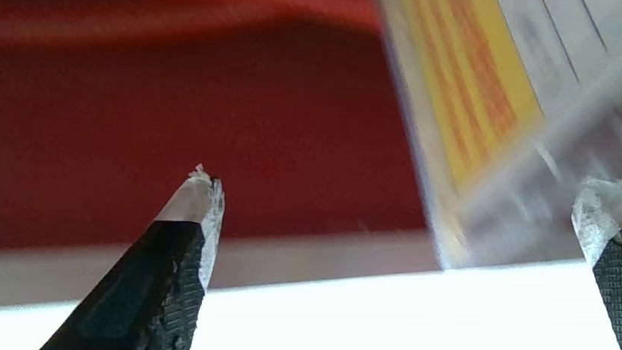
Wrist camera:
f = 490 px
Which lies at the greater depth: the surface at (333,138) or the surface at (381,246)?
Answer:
The surface at (333,138) is more distant.
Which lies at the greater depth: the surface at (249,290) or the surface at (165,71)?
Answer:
The surface at (165,71) is more distant.
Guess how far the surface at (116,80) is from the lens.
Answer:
About 24.6cm.
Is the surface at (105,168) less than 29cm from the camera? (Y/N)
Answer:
Y
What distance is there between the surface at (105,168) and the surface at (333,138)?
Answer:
Around 10.9cm.
